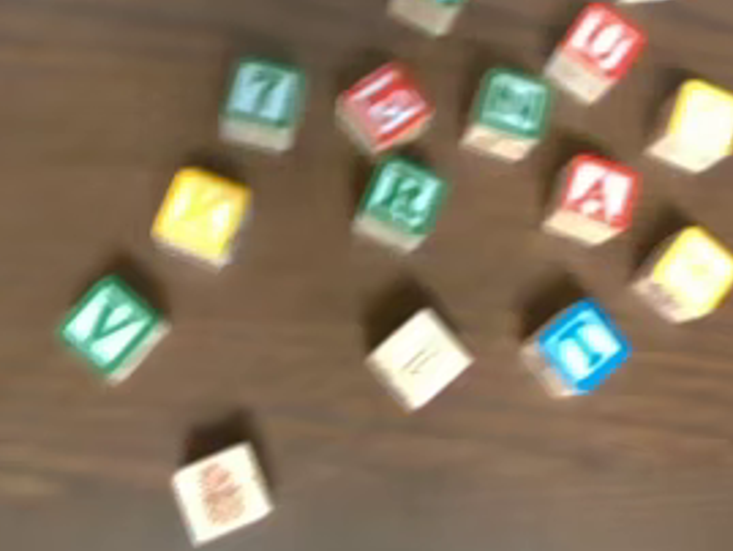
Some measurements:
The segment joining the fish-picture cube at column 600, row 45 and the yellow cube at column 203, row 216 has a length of 19.9 cm.
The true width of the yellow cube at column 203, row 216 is 3.3 cm.
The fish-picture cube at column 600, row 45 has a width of 3.4 cm.
